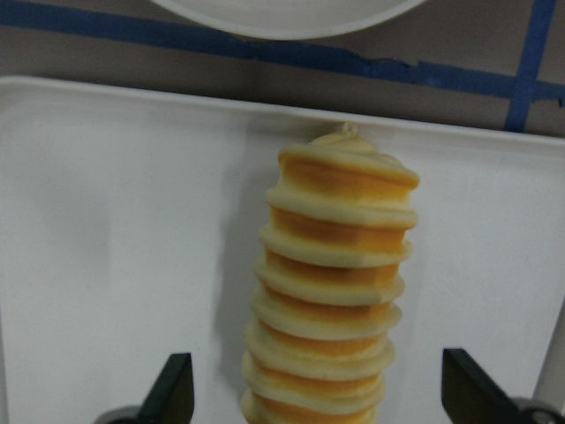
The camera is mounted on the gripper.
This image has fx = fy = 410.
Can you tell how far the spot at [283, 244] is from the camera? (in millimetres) That's 159mm.
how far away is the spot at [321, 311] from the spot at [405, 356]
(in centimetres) Just about 8.4cm.
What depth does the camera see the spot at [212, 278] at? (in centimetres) Looks like 20.0cm.
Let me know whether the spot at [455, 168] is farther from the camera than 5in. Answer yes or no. yes
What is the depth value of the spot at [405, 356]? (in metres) Close to 0.220m.
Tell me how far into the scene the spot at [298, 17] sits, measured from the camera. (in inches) About 6.1in from the camera.
